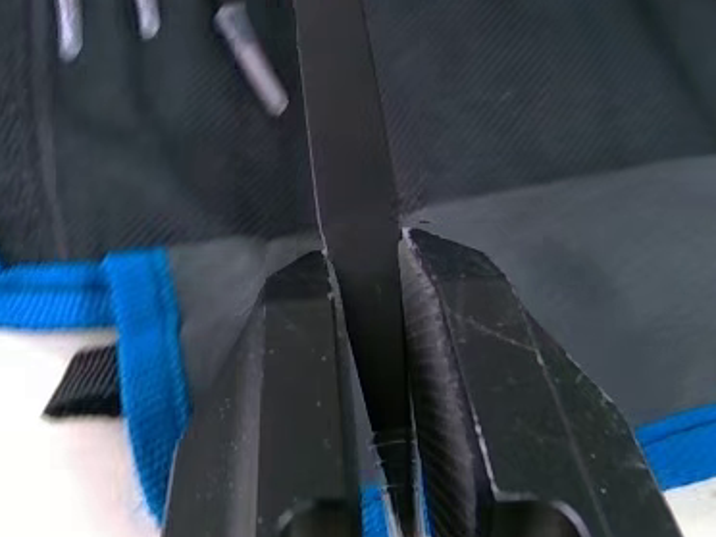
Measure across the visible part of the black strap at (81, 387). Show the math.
Real size ≈ 1.0 cm
Edge pixels: (81, 351), (81, 416)
Apparent size = 416 − 351 = 65 px
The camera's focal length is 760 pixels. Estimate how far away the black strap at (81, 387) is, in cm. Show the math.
Distance from the camera = focal length × real size / apparent size = 760 × 1.0 / 65 = 11.7 cm
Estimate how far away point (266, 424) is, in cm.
6.4
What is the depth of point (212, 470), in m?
0.062
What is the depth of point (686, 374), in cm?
13.0
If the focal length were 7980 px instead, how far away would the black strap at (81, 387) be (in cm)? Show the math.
Distance from the camera = focal length × real size / apparent size = 7980 × 1.0 / 65 = 122.8 cm
